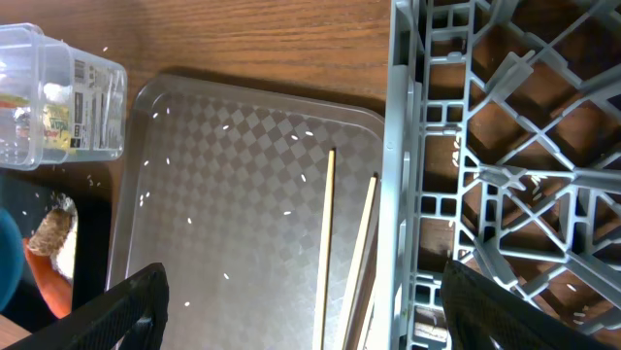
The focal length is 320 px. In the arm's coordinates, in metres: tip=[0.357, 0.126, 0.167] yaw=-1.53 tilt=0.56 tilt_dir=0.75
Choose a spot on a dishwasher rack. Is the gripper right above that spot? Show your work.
Dishwasher rack: at (408, 285)
Where the gripper would land: (390, 215)
Offset right in the picture ≈ 0.018 m
Offset up in the picture ≈ -0.038 m
Picture right, in the arm's axes = (cos(yaw), sin(yaw)) = (cos(-1.53), sin(-1.53)) = (0.041, -0.999)
Picture up, in the arm's axes = (-sin(yaw), cos(yaw)) = (0.999, 0.041)
Move = offset right × picture right + offset up × picture up = 0.018 × (0.041, -0.999) + (-0.038) × (0.999, 0.041) = (-0.037, -0.020) m
New position = tip + move = (0.357, 0.126) + (-0.037, -0.020) = (0.320, 0.106) m
Length of the move = √((-0.037)² + (-0.020)²) = 0.042 m
Lined up (within 0.02 m)? 0.042 ≥ 0.02, so no
